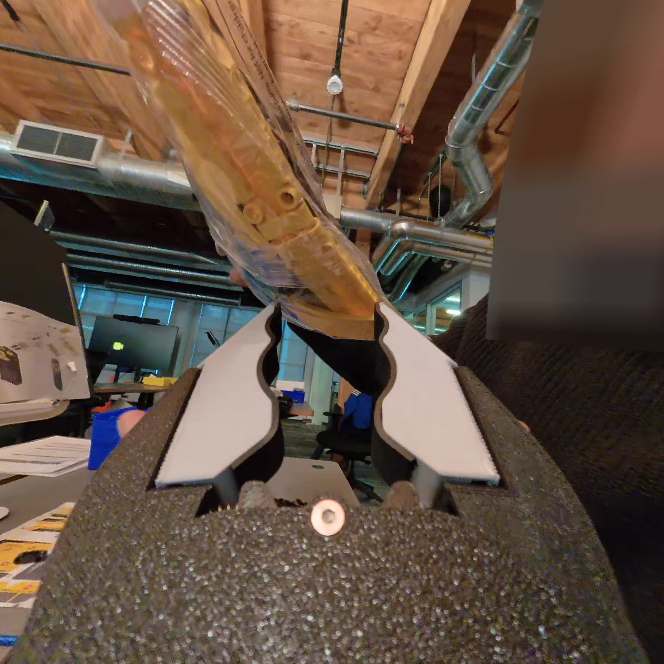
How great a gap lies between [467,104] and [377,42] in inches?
37.41

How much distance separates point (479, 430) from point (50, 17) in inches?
130.91

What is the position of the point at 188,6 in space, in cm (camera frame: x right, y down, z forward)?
(-3.9, -8.9, 7.9)

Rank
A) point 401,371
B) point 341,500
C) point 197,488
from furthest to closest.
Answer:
1. point 341,500
2. point 401,371
3. point 197,488

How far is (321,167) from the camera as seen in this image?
331.6 cm

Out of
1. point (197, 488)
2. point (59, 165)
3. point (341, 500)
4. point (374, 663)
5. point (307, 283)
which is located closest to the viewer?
point (374, 663)

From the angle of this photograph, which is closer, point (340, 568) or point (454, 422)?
point (340, 568)

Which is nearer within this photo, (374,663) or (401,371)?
(374,663)

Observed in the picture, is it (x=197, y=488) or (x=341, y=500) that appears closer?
(x=197, y=488)

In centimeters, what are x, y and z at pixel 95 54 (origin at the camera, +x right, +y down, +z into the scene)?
(-180.5, -211.5, 220.0)

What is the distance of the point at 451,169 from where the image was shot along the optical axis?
3.149 metres

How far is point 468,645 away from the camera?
3.8 cm

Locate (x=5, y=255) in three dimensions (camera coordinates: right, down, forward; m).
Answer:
(-0.443, -0.103, 0.389)

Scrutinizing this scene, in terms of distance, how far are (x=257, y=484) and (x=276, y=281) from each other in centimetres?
8.8

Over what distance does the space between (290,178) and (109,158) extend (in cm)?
355.6

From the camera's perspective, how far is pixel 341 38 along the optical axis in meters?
2.032

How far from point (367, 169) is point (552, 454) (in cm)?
370.3

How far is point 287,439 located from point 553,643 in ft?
16.492

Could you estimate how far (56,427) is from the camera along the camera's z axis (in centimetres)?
184.4

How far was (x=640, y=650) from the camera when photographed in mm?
41

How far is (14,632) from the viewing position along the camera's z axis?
20.9cm

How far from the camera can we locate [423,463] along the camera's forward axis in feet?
0.212

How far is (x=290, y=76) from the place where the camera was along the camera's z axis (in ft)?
8.119
